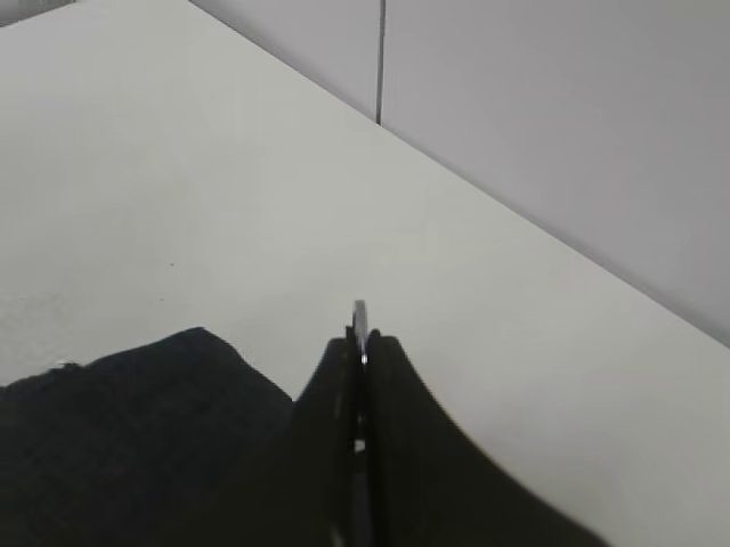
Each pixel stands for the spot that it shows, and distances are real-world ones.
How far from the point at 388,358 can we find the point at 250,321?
0.278 meters

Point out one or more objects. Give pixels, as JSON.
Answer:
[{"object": "ring", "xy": [362, 311]}]

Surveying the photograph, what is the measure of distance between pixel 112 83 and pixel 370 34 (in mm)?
263

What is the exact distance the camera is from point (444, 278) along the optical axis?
390mm

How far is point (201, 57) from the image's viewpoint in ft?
1.872

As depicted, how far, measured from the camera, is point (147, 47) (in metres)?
0.584

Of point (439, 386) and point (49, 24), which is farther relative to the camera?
point (49, 24)

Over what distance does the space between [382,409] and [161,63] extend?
563 millimetres

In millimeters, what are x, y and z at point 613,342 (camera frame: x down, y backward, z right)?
(57, -356, 155)

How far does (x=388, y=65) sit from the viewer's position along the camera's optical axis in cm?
44.8

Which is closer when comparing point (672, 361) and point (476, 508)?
point (476, 508)

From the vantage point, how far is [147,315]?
0.371m

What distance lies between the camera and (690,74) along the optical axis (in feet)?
0.941

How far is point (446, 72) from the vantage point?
0.407 meters

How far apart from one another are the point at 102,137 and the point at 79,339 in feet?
0.679

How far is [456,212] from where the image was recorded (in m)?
0.431

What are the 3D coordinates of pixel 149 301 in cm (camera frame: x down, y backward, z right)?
(3.3, -37.7, -14.6)

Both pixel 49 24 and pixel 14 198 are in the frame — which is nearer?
pixel 14 198
